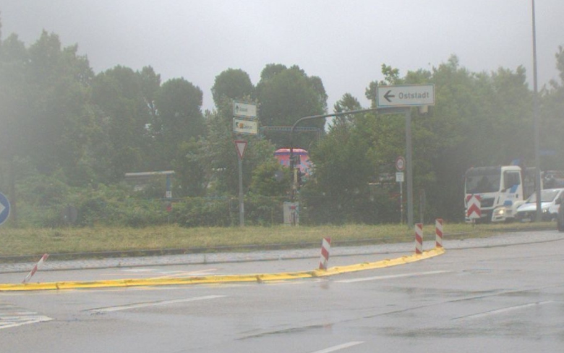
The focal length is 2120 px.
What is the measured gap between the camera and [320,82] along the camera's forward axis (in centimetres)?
4572

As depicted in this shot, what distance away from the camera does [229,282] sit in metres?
28.8

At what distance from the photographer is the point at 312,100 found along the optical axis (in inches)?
1818

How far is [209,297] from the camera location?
83.4ft

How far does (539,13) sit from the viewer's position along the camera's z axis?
4533cm

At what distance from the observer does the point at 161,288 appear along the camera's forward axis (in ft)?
91.5

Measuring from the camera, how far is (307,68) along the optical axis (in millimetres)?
45771

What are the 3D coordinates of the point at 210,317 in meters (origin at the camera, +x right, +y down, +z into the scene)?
(-0.76, 1.49, 22.51)

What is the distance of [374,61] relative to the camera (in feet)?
150

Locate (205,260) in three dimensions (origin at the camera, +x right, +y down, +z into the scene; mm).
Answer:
(-1226, 1330, 33884)

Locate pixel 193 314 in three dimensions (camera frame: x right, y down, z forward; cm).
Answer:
(-97, 150, 2332)

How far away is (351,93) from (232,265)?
14260mm

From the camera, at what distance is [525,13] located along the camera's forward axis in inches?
1784
